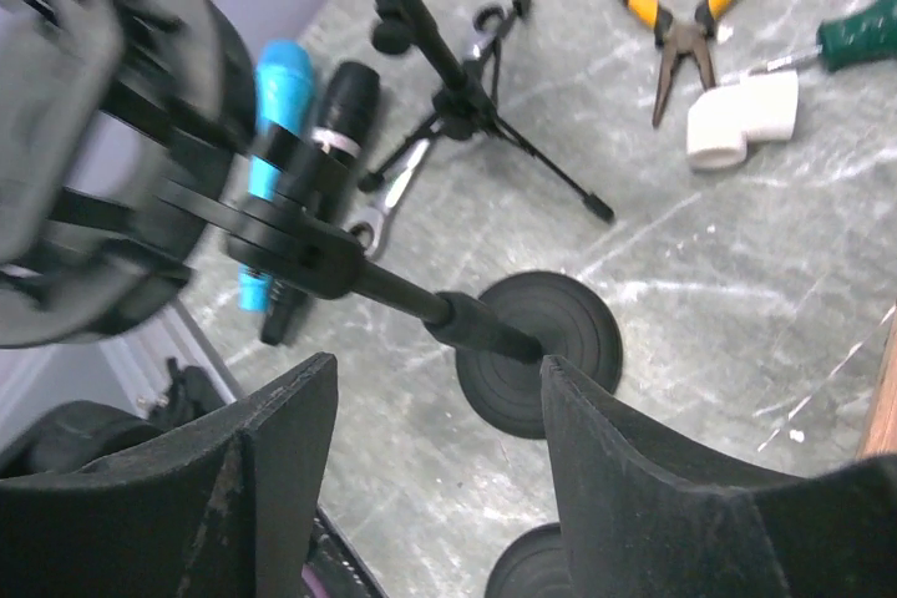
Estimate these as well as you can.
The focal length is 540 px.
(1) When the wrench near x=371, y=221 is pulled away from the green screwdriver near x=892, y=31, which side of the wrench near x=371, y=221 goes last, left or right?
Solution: Right.
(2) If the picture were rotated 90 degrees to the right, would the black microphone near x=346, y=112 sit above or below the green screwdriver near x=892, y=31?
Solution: Above.
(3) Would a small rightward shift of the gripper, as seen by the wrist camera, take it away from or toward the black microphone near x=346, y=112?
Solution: Away from.
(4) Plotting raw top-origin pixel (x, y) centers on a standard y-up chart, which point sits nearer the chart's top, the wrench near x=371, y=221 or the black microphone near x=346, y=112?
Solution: The wrench.
